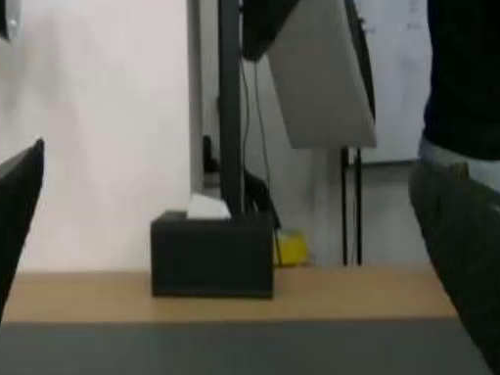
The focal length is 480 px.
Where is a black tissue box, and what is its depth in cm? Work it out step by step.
Location: (200, 257)
Edge pixels: (150, 254), (272, 255)
Size in the image = sqrt((272 - 150)**2 + (255 - 254)**2) = 122 px
Real size ~ 19.6 cm
Depth = focal length * real size / size in the image = 480 * 19.6 / 122 = 77.1 cm
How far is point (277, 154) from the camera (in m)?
3.098
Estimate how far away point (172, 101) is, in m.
0.950
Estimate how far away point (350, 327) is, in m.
0.634
